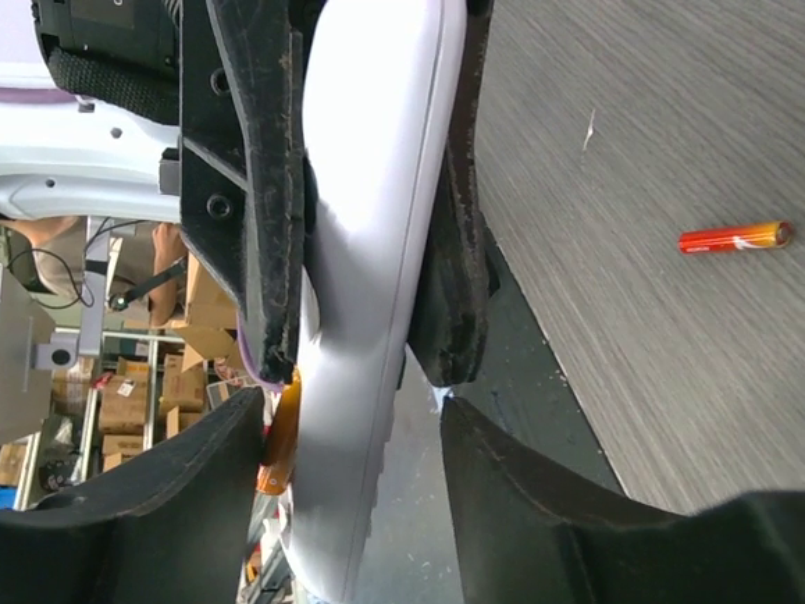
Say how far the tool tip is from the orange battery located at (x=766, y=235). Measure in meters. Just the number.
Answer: 0.187
